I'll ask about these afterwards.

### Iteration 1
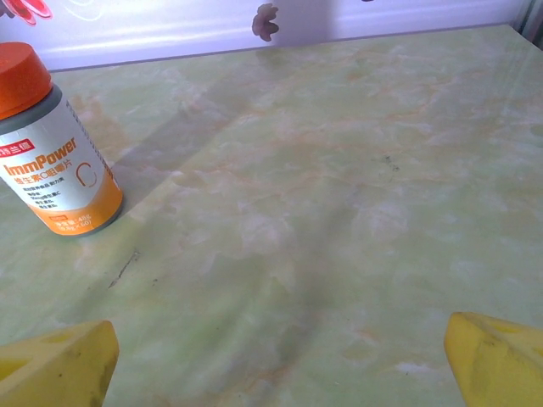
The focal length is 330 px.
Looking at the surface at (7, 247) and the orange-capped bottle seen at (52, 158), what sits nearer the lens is the orange-capped bottle seen at (52, 158).

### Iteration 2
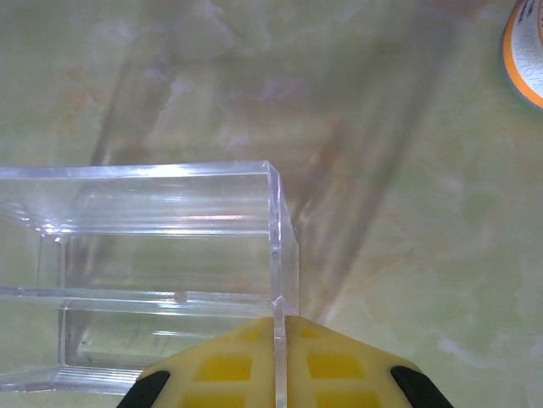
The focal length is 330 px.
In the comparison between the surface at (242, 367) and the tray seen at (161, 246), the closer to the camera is the surface at (242, 367).
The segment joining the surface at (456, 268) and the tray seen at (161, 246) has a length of 121 millimeters.
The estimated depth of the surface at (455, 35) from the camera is 130 millimeters.

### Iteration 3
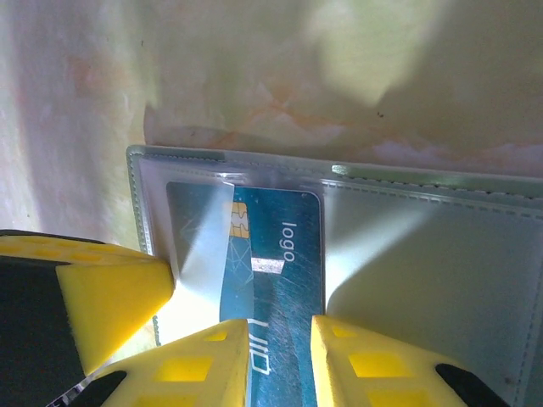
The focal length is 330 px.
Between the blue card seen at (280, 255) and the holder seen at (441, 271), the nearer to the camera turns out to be the holder.
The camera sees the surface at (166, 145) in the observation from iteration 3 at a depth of 134 millimeters.

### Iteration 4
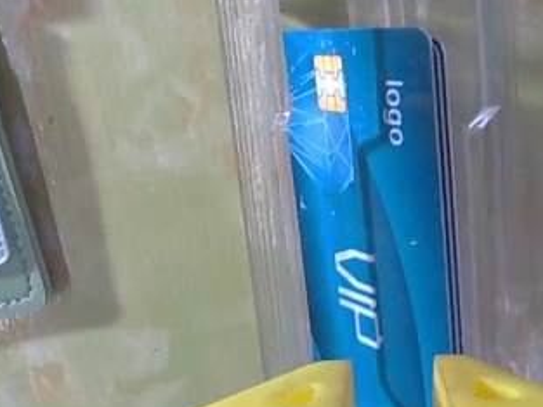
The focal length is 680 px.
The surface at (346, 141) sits 126 millimeters from the camera.
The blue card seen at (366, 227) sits 128 millimeters from the camera.
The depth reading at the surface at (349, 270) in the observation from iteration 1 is 183 millimeters.
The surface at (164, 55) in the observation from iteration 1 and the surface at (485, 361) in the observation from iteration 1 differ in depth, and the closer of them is the surface at (485, 361) in the observation from iteration 1.

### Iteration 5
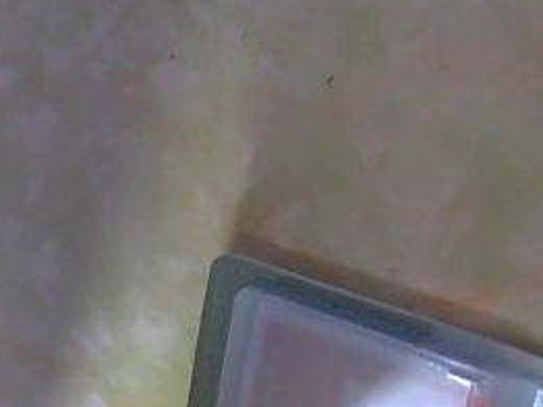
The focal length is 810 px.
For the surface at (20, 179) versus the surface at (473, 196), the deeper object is the surface at (20, 179).
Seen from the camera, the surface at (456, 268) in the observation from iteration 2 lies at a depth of 128 millimeters.
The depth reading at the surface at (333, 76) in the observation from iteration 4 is 124 millimeters.
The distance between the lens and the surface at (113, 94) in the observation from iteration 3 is 152 millimeters.
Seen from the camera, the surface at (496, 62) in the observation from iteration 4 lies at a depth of 149 millimeters.
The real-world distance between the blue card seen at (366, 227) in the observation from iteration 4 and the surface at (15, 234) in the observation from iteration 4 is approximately 90 millimeters.
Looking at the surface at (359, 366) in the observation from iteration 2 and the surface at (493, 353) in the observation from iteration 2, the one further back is the surface at (493, 353) in the observation from iteration 2.
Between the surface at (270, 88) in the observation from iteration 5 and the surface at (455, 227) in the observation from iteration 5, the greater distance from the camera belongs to the surface at (270, 88) in the observation from iteration 5.
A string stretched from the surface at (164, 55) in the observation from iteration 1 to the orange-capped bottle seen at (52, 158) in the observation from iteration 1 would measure 288 millimeters.
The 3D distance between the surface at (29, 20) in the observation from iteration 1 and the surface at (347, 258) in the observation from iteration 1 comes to 457 millimeters.
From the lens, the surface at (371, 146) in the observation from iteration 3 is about 78 millimeters away.
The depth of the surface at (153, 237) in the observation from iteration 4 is 175 millimeters.
